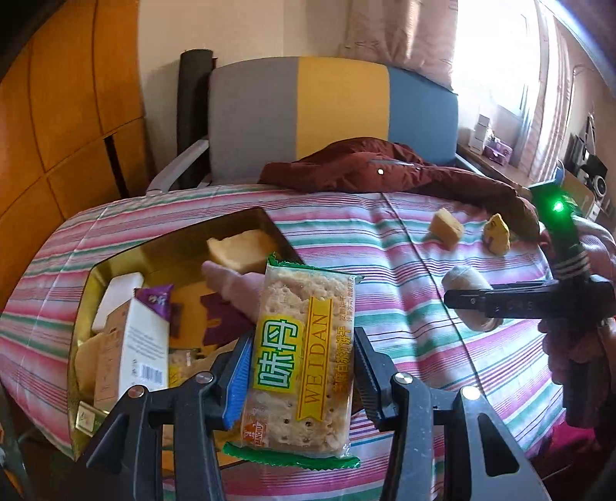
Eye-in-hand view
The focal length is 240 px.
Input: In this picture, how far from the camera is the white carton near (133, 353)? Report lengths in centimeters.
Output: 14.4 cm
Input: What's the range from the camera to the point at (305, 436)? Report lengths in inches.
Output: 3.5 in
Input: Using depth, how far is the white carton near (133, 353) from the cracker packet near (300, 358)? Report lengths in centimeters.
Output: 14.0 cm
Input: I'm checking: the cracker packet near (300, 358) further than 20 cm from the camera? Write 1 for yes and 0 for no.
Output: 0
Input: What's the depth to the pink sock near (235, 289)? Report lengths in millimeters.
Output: 210 mm
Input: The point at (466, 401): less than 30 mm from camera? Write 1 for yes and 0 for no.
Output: 0
